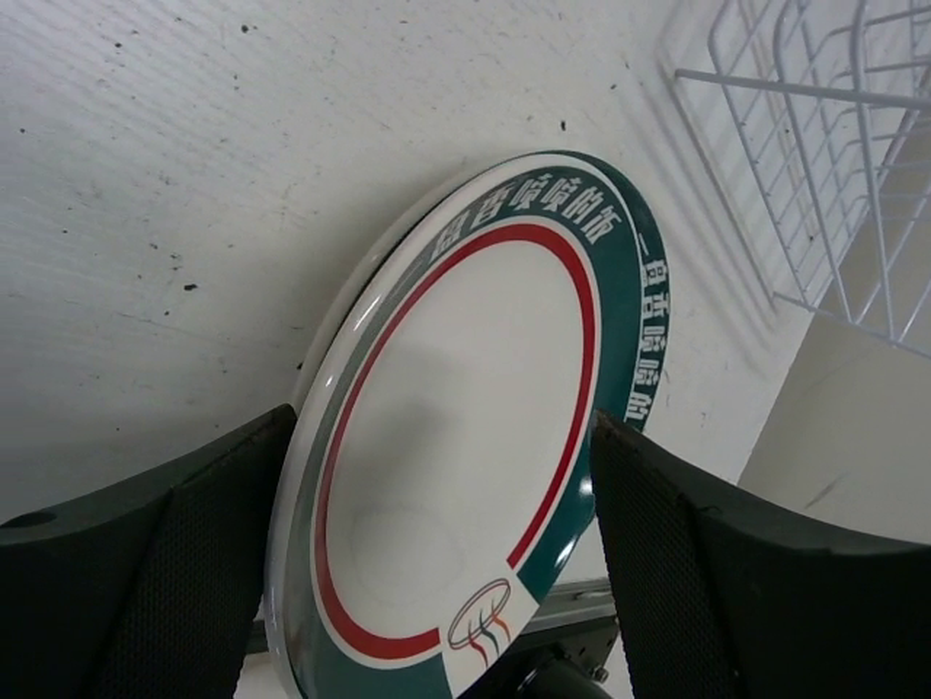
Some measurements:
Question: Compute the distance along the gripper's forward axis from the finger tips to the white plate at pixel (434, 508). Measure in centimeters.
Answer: 1.4 centimeters.

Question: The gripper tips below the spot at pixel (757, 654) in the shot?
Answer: No.

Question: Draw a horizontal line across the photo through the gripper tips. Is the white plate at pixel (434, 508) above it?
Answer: No.

